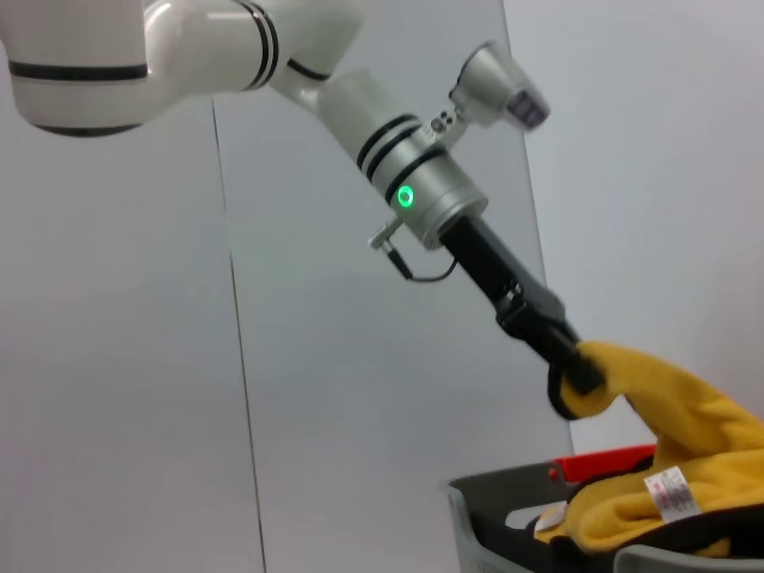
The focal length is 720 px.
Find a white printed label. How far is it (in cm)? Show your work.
Pixel: (670, 490)
Endpoints: (655, 504), (689, 487)
Apparent size = √((689 − 655)² + (504 − 487)²) = 38 px
Real size ≈ 2.4 cm
Distance = focal length × real size ÷ apparent size = 720 × 2.4 ÷ 38 = 45.5 cm
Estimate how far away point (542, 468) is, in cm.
66.4
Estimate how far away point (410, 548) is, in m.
0.827
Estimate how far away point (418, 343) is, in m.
0.869
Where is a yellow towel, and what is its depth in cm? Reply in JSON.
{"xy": [709, 436], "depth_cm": 50.7}
